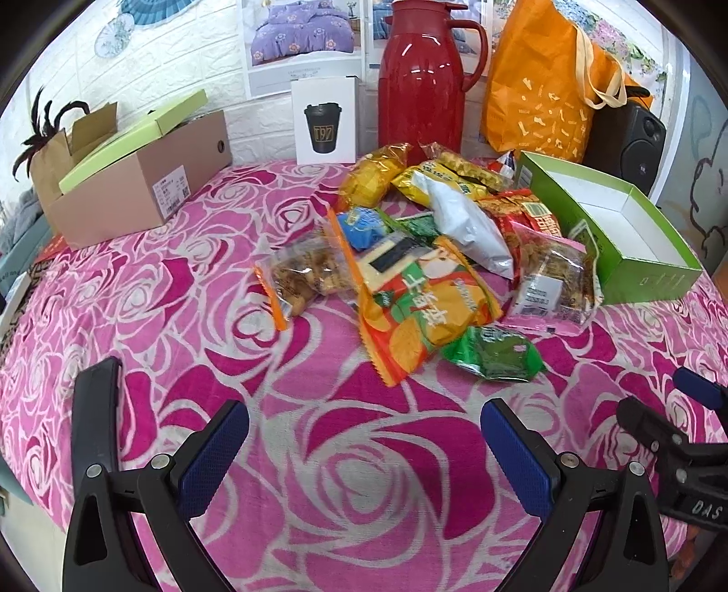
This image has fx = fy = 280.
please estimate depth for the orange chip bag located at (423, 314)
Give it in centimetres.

The orange chip bag located at (423, 314) sits about 17.0 centimetres away.

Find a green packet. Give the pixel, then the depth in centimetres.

(494, 355), 15.1 centimetres

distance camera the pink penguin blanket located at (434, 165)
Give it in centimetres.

I can't see the pink penguin blanket here.

